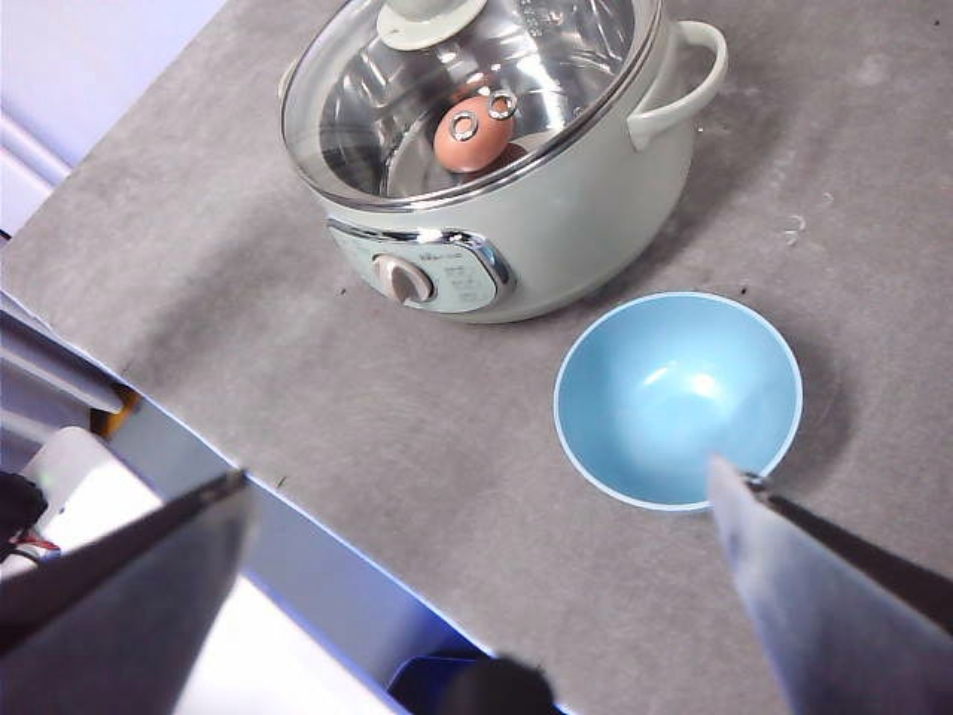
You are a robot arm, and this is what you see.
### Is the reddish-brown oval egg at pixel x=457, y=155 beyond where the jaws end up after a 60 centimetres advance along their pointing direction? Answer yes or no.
no

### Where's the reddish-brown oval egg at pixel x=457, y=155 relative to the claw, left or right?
The reddish-brown oval egg at pixel x=457, y=155? left.

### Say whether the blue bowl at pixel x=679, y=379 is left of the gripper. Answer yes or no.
no

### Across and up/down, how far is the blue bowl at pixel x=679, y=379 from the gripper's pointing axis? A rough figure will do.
The gripper should go 4 inches to the right and 3 inches down.

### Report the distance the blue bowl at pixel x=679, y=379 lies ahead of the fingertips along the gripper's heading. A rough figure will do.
Still 9 inches.

